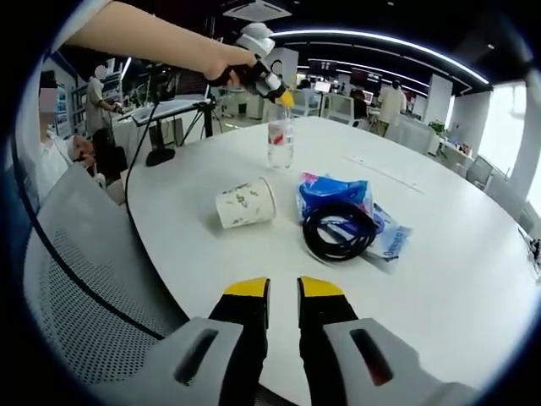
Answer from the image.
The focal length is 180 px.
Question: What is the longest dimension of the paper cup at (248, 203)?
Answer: 8.2 cm or so.

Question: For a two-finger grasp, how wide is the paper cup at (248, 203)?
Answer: Maybe 5.7 cm.

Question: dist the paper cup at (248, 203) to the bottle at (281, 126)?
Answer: My estimate is 20.0 cm.

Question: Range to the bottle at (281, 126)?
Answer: I'd estimate 35.9 cm.

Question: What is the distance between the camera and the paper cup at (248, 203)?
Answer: Estimated at 24.8 cm.

